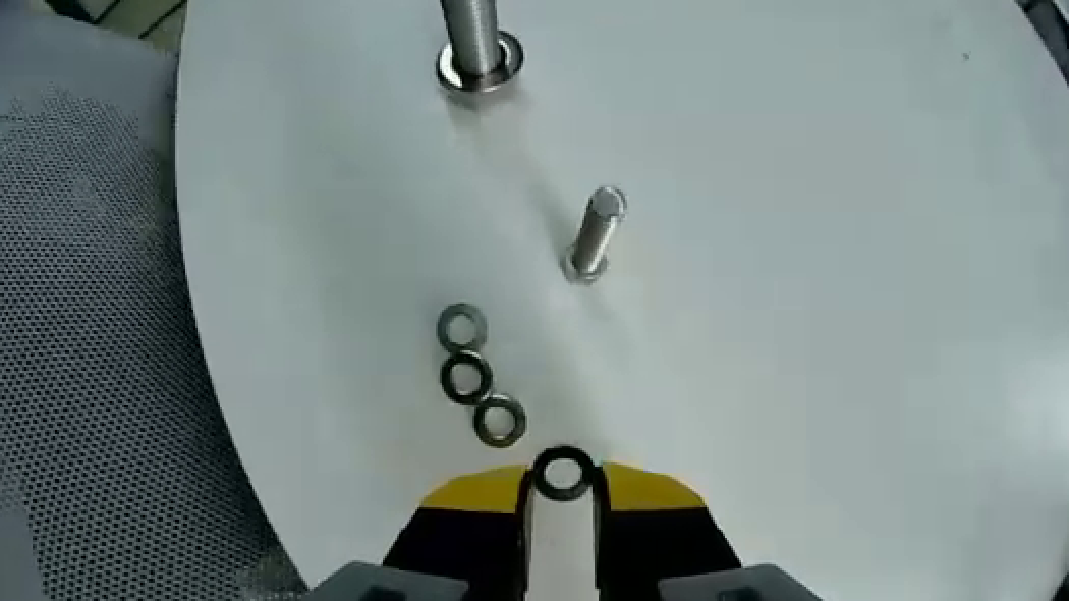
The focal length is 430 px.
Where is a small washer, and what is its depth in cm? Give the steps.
Position in the image: (497, 400)
Opposite edges: (481, 402), (517, 438)
Size in the image = √((517 - 481)² + (438 - 402)²) = 51 px
True size ≈ 1.8 cm
Depth = focal length × true size / size in the image = 430 × 1.8 / 51 = 15.2 cm
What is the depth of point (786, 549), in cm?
14.0
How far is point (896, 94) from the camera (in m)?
0.191
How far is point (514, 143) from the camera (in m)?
0.171
